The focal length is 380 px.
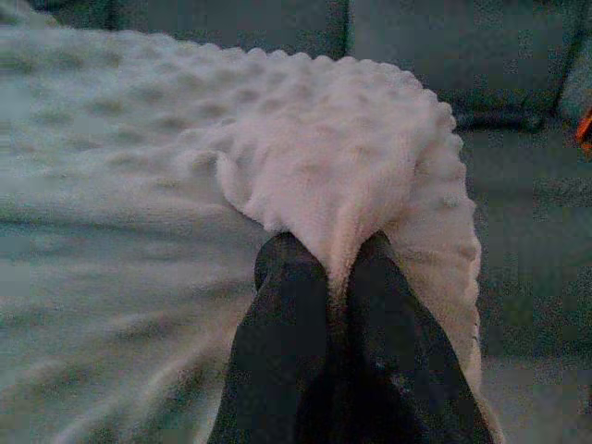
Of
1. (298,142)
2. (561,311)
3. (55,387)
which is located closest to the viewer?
(55,387)

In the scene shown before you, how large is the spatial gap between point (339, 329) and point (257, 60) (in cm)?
16.6

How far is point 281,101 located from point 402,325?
0.127m

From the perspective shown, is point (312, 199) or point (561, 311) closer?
point (312, 199)

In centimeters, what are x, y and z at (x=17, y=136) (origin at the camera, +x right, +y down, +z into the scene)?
(-8.9, -2.6, 11.8)

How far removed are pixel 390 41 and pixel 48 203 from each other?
915mm

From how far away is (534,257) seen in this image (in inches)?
20.79

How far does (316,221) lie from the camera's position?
8.3 cm

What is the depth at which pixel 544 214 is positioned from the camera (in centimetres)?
57.4

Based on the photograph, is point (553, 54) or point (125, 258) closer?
point (125, 258)

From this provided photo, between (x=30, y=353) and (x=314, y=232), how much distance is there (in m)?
0.063

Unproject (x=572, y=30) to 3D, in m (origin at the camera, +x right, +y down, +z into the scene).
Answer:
(0.628, -0.434, 0.865)

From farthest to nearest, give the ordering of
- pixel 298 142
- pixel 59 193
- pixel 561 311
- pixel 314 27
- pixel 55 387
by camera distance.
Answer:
1. pixel 314 27
2. pixel 561 311
3. pixel 298 142
4. pixel 59 193
5. pixel 55 387

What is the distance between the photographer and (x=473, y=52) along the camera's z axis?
86.4cm

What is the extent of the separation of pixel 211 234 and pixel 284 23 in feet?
2.893

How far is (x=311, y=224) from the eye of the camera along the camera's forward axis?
0.083 meters

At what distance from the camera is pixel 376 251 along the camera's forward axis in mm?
80

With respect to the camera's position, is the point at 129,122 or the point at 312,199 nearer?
the point at 312,199

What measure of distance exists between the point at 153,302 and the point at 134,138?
2.67 inches

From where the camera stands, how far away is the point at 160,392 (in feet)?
0.255

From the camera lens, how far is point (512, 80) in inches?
34.98

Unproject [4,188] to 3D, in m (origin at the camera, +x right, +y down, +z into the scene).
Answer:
(-0.074, -0.008, 0.095)

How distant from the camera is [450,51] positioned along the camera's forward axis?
0.863m
